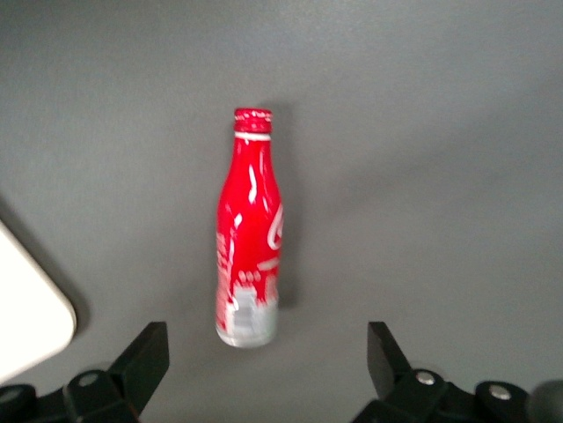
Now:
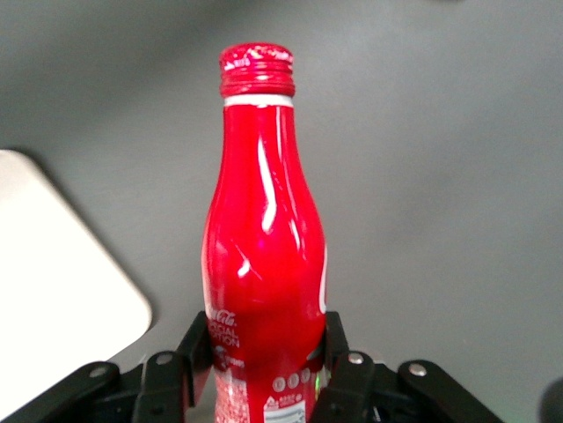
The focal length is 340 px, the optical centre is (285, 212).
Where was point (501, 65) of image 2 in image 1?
out of view
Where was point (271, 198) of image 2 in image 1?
moved
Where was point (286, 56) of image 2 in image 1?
moved
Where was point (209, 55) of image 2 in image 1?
out of view
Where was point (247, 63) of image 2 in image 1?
moved
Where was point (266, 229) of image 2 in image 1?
moved
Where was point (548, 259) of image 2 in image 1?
out of view
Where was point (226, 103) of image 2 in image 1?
moved
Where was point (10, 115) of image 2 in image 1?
out of view
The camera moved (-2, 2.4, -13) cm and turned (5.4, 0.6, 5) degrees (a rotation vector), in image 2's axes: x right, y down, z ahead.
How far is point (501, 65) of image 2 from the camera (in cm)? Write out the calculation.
Same point in image 1: out of view, so can't triangulate
Depth ≈ 40.8 cm
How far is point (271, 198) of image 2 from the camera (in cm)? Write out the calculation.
Same point in image 1: it moved, so can't triangulate
Depth ≈ 10.7 cm
